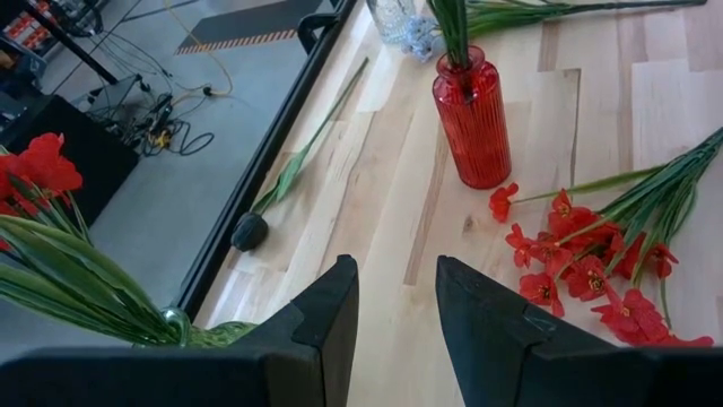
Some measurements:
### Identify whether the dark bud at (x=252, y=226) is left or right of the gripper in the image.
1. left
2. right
1. left

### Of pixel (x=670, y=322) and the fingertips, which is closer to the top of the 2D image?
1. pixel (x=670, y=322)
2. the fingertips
2. the fingertips

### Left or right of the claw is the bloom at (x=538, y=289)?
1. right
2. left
1. right

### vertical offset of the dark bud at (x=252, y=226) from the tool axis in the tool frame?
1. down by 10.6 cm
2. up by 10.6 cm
1. down by 10.6 cm

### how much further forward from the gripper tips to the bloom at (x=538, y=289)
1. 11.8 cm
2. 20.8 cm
1. 11.8 cm

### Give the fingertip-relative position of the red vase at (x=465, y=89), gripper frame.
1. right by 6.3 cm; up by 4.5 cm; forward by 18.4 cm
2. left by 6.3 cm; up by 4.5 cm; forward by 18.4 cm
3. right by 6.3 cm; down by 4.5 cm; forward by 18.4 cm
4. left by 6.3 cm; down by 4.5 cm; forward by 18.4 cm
1. right by 6.3 cm; up by 4.5 cm; forward by 18.4 cm

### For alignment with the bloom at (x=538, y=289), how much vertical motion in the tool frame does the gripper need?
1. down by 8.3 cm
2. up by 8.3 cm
1. down by 8.3 cm

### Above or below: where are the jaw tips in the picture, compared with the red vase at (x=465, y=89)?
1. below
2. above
1. below

